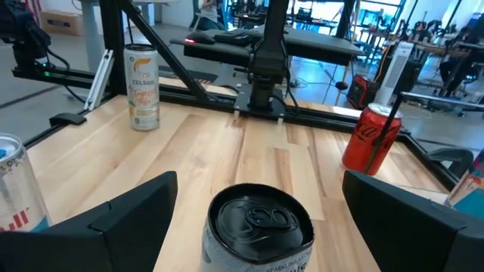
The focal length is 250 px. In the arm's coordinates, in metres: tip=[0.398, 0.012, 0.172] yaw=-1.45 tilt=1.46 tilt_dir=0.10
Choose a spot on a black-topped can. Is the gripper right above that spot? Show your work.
Black-topped can: pixel (258, 230)
Spot straight below the gripper: (253, 224)
Error right in the picture ≈ 0.003 m
Error up in the picture ≈ -0.003 m
Picture right, in the arm's axes = (cos(yaw), sin(yaw)) = (cos(-1.45), sin(-1.45)) = (0.121, -0.993)
Picture up, in the arm's axes = (-sin(yaw), cos(yaw)) = (0.993, 0.121)
Move = error right · picture right + error up · picture up = 0.003 · (0.121, -0.993) + (-0.003) · (0.993, 0.121) = (-0.003, -0.003) m
Goal = tip + move = (0.398, 0.012) + (-0.003, -0.003) = (0.395, 0.009) m
Length of the move = √((-0.003)² + (-0.003)²) = 0.004 m
Lined up (within 0.02 m)? 0.004 < 0.02, so yes
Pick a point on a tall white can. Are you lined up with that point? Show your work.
Tall white can: pixel (140, 53)
Spot straight below the gripper: (253, 224)
Error right in the picture ≈ -0.179 m
Error up in the picture ≈ 0.337 m
Picture right, in the arm's axes = (cos(yaw), sin(yaw)) = (cos(-1.45), sin(-1.45)) = (0.121, -0.993)
Picture up, in the arm's axes = (-sin(yaw), cos(yaw)) = (0.993, 0.121)
Move = error right · picture right + error up · picture up = -0.179 · (0.121, -0.993) + 0.337 · (0.993, 0.121) = (0.313, 0.219) m
Goal = tip + move = (0.398, 0.012) + (0.313, 0.219) = (0.711, 0.231) m
Length of the move = √(0.313² + 0.219²) = 0.382 m
Lined up (within 0.02 m)? 0.382 ≥ 0.02, so no
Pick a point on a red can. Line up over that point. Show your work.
Red can: pixel (373, 116)
Spot straight below the gripper: (253, 224)
Error right in the picture ≈ 0.216 m
Error up in the picture ≈ 0.282 m
Picture right, in the arm's axes = (cos(yaw), sin(yaw)) = (cos(-1.45), sin(-1.45)) = (0.121, -0.993)
Picture up, in the arm's axes = (-sin(yaw), cos(yaw)) = (0.993, 0.121)
Move = error right · picture right + error up · picture up = 0.216 · (0.121, -0.993) + 0.282 · (0.993, 0.121) = (0.306, -0.180) m
Goal = tip + move = (0.398, 0.012) + (0.306, -0.180) = (0.704, -0.168) m
Length of the move = √(0.306² + (-0.180)²) = 0.355 m
Lined up before the move (within 0.02 m)? 0.355 ≥ 0.02, so no
